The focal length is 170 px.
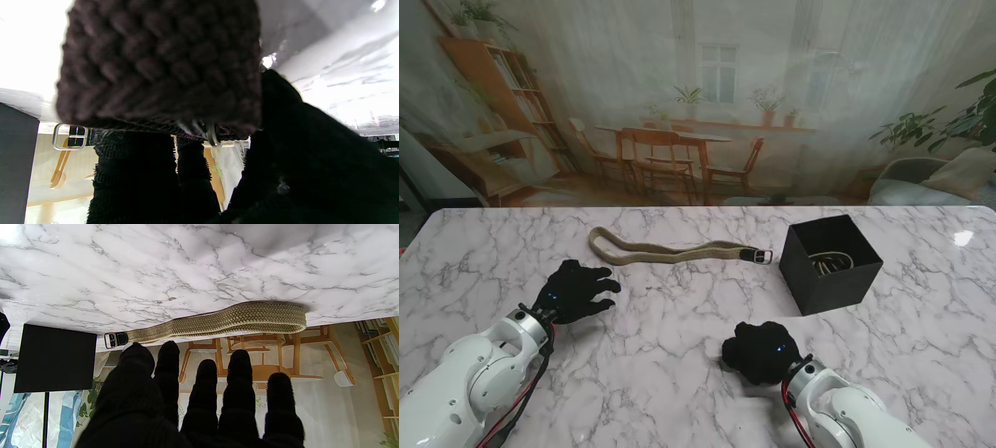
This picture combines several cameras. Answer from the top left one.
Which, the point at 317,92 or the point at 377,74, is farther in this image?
the point at 317,92

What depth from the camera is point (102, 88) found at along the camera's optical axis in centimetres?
5.2

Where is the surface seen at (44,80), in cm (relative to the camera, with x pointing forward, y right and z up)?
(10.5, -9.4, 2.1)

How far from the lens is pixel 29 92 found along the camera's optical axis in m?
0.127

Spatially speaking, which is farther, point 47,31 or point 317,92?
point 317,92

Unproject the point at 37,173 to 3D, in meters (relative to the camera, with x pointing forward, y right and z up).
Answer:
(0.466, -0.440, -0.166)

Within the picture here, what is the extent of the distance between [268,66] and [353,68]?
0.050 m

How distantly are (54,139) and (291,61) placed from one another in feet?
1.016

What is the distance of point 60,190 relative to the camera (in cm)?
49.1

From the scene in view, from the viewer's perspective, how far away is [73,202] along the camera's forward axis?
0.505 meters

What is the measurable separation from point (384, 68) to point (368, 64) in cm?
1.4

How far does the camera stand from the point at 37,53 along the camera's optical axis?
0.076 m

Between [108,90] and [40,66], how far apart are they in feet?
0.223

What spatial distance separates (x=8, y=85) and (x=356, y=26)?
0.193 meters

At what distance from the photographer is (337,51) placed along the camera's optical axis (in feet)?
0.259

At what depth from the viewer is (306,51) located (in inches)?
3.12

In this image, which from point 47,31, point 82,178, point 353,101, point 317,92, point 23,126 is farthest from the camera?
point 82,178

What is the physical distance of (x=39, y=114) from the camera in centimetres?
19.4

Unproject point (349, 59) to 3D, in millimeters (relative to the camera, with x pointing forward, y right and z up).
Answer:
(86, 79, 28)

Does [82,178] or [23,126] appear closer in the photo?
[23,126]

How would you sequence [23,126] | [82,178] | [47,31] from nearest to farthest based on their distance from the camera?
[47,31]
[23,126]
[82,178]

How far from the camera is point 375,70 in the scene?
0.323ft

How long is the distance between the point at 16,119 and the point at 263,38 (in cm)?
24.2
